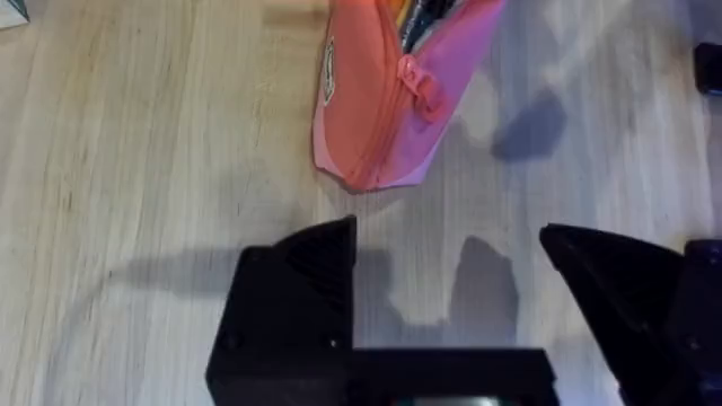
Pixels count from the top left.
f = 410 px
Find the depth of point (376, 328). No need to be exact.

around 26 centimeters

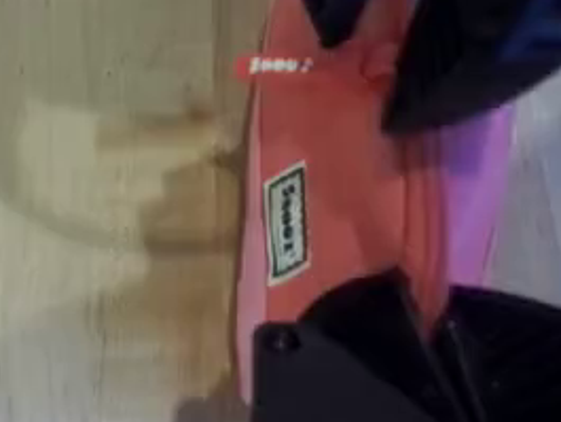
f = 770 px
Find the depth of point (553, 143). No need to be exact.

around 33 centimeters

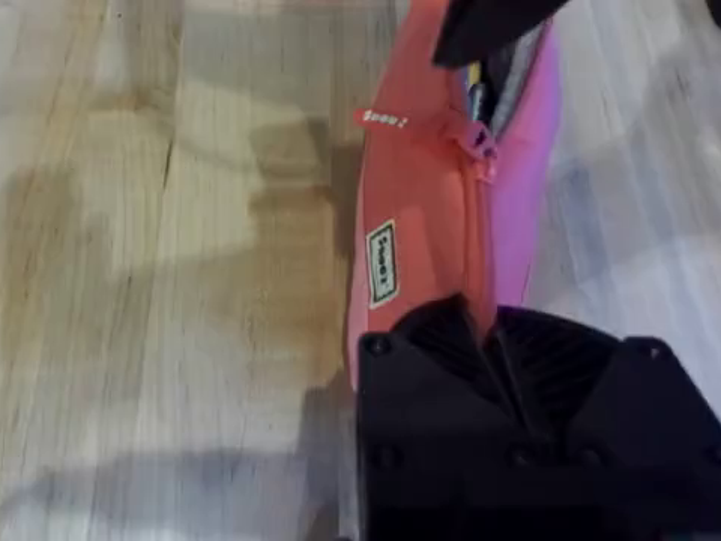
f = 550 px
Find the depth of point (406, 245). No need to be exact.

around 21 centimeters

